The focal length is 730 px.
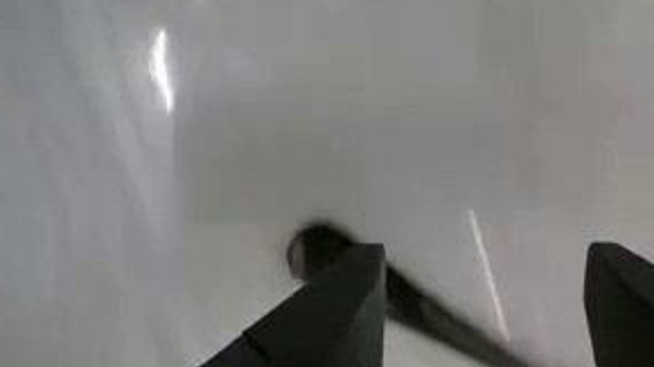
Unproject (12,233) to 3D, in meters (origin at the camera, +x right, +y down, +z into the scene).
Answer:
(-0.078, 0.012, 0.200)

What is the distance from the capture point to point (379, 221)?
7.74 inches

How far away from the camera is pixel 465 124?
19.2 cm

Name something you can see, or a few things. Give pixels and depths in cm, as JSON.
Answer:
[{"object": "thin dark spoon handle", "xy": [461, 336], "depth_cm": 20.1}]

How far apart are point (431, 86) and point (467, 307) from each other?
61 mm

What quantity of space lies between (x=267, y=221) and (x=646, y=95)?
0.11m

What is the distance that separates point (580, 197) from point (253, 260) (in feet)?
0.29

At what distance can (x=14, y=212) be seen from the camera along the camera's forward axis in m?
0.20

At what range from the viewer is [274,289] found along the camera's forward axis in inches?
7.90

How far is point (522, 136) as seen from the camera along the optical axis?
0.628ft

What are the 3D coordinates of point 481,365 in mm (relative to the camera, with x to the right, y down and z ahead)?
(43, 51, 202)

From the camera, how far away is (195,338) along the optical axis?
204mm

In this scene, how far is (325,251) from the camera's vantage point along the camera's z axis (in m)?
0.20

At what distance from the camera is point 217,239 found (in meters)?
0.20

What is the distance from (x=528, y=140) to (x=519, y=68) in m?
0.02
